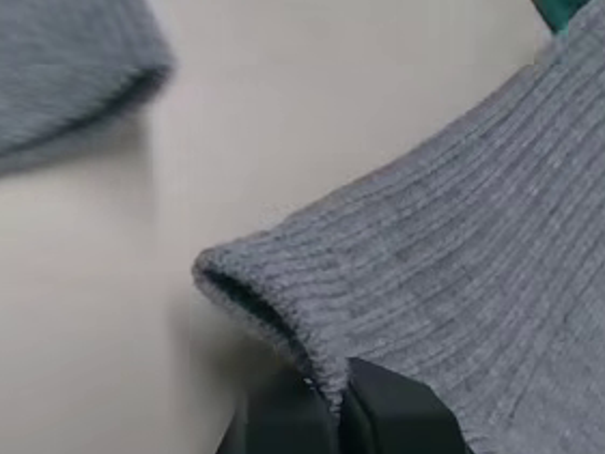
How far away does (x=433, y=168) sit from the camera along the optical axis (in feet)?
0.38

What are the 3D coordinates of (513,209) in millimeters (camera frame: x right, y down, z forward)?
(30, -2, 122)

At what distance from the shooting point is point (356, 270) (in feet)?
0.33

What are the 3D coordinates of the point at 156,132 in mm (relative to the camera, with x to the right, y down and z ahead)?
(-21, -13, 119)

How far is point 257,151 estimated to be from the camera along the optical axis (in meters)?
0.13

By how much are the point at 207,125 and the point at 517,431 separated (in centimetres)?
6.1

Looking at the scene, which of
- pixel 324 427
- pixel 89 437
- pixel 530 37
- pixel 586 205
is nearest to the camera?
pixel 324 427

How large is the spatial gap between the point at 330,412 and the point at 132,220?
4.6 cm

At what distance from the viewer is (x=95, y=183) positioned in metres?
0.11

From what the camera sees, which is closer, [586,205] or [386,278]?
[386,278]

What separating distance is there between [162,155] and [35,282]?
26 millimetres

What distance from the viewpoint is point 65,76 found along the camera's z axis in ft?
0.34

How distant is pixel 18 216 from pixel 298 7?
0.06 m

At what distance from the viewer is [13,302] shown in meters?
0.10

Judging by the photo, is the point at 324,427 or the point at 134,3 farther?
the point at 134,3

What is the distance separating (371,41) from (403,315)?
6.3 cm

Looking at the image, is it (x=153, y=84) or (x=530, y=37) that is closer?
(x=153, y=84)

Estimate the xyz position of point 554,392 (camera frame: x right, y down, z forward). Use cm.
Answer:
(3.6, 2.4, 12.0)

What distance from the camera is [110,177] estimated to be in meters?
0.11

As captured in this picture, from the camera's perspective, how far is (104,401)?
102 millimetres

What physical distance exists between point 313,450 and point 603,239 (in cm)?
7.9

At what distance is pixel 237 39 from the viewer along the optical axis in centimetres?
13.3

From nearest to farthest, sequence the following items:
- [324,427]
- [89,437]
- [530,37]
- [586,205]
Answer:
[324,427] → [89,437] → [586,205] → [530,37]
